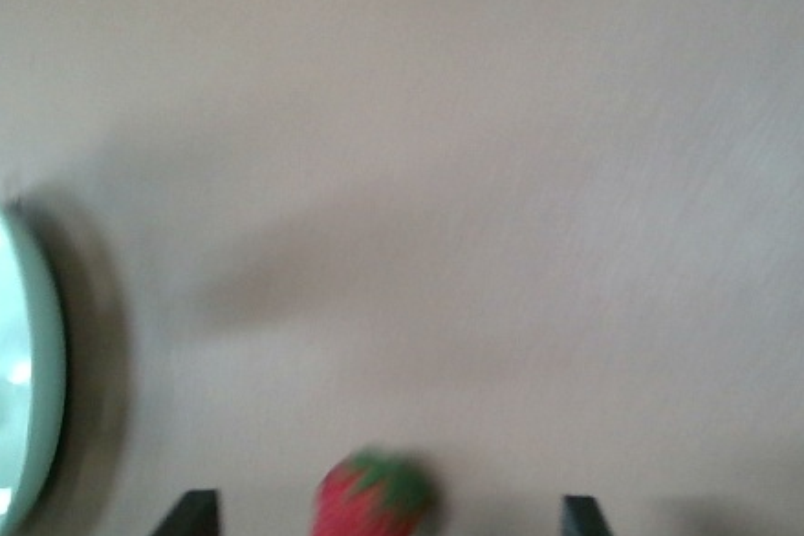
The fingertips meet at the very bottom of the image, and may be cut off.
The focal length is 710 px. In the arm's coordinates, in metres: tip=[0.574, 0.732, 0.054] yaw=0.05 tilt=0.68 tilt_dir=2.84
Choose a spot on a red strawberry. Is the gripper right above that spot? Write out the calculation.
Red strawberry: at (374, 496)
Where the gripper would land: (515, 480)
Error right in the picture: about -0.038 m
Error up in the picture: about -0.006 m
Picture right, in the arm's axes = (cos(yaw), sin(yaw)) = (cos(0.05), sin(0.05)) = (0.999, 0.050)
Picture up, in the arm's axes = (-sin(yaw), cos(yaw)) = (-0.050, 0.999)
Move = error right * picture right + error up * picture up = -0.038 * (0.999, 0.050) + (-0.006) * (-0.050, 0.999) = (-0.038, -0.008) m
Goal = tip + move = (0.574, 0.732) + (-0.038, -0.008) = (0.536, 0.724) m
Distance to move = sqrt((-0.038)^2 + (-0.008)^2) = 0.039 m
Lined up (within 0.02 m)? 0.039 >= 0.02, so no
